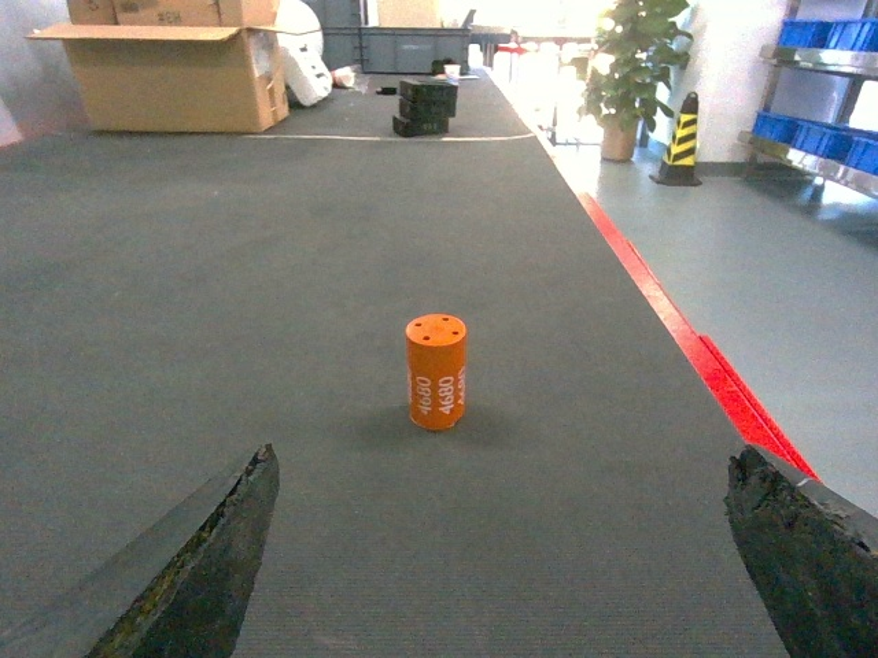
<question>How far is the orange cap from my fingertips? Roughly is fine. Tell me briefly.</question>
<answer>Around 30 cm to the orange cap.</answer>
